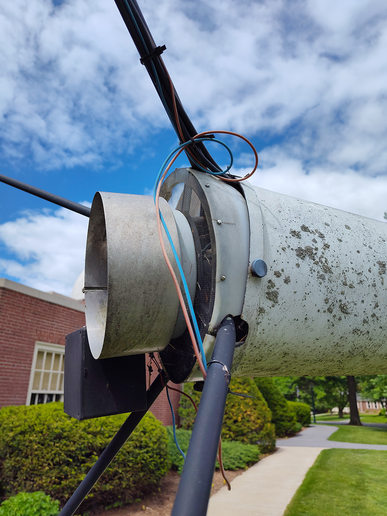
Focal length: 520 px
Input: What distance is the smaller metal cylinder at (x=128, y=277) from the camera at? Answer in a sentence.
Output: Its depth is about 53.4 cm.
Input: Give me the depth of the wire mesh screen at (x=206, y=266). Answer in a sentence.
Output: It's roughly 58.1 cm from the lens.
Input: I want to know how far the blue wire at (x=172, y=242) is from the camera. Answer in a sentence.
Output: I'd say 55.0 cm.
